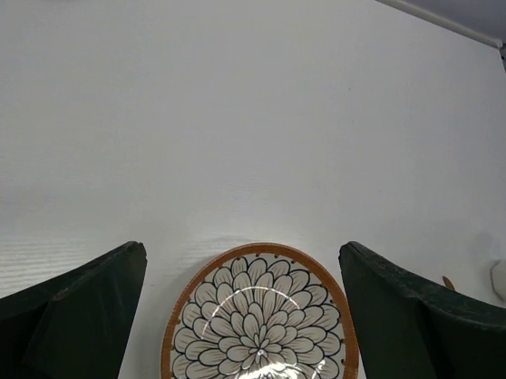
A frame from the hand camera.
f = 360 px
The gripper must shift which way to line up with the plate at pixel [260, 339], left or right? Format: JSON

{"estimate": "right"}

Would a 2.6 centimeters advance of the TCP along its approach vector fall short of the plate? Format: JSON

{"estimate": true}

